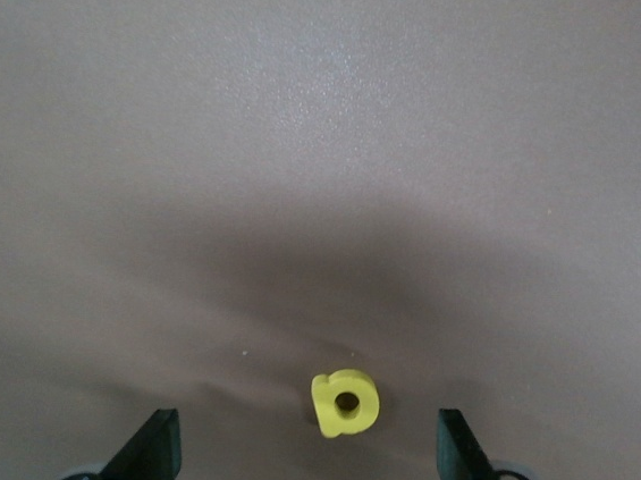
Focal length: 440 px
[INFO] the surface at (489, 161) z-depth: 6.3 in.
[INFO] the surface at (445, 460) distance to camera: 5.3 in.
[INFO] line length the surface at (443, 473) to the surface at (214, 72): 6.2 in.
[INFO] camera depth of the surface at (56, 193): 6.6 in.
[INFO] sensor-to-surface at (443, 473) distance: 5.4 in.
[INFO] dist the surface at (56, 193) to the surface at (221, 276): 2.7 in.
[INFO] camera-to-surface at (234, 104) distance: 6.3 in.
